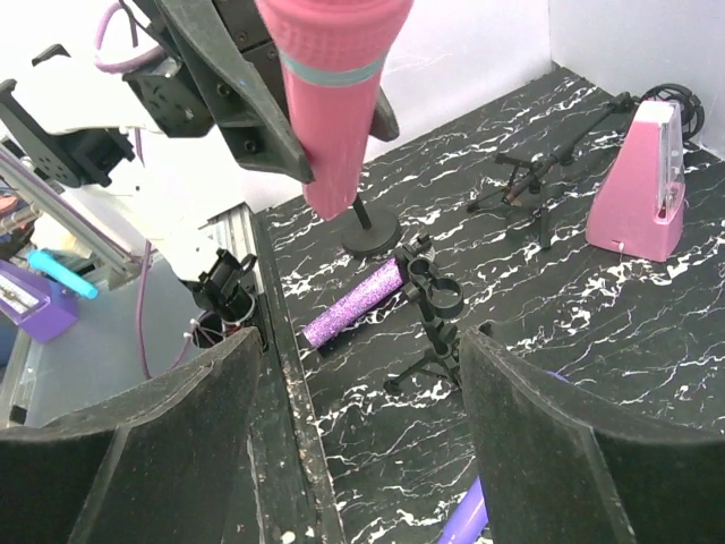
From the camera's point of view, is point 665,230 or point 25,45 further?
point 25,45

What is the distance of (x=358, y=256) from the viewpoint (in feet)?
2.554

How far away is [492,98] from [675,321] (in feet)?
2.021

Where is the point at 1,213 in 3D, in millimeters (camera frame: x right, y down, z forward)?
(-1023, -178, 1242)

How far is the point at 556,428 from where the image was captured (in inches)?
2.89

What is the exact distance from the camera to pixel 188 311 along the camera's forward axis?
84.3cm

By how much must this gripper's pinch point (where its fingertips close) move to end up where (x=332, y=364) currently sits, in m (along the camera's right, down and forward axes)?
(-0.044, 0.111, 0.514)

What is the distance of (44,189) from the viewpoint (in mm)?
813

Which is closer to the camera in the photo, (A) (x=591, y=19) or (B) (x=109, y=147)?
(B) (x=109, y=147)

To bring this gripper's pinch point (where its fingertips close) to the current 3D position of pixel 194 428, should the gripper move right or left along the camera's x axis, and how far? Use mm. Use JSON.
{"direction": "left", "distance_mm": 33}

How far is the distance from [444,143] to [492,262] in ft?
1.085

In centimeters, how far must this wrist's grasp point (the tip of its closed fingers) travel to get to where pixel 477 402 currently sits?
4.5

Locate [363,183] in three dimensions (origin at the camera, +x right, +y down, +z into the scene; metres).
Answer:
(0.000, -0.190, 0.906)

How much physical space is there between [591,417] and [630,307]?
580mm

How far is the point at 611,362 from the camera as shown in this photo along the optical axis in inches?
20.94

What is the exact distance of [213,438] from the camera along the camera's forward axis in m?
0.103

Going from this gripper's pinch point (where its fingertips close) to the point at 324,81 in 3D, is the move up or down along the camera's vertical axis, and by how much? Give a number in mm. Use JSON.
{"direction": "up", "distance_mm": 77}

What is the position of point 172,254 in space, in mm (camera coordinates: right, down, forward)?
(-278, -32, 648)

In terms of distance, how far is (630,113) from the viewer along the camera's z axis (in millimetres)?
775

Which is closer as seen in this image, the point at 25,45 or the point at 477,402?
the point at 477,402

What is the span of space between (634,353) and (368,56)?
546 millimetres

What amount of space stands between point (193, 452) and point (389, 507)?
48.8cm

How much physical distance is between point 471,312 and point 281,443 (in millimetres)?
325

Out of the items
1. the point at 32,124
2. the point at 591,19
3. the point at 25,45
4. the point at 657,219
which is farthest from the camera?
the point at 591,19

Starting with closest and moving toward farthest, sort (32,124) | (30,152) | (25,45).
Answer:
1. (32,124)
2. (30,152)
3. (25,45)

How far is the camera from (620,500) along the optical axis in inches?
2.27

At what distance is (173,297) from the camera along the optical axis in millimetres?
882
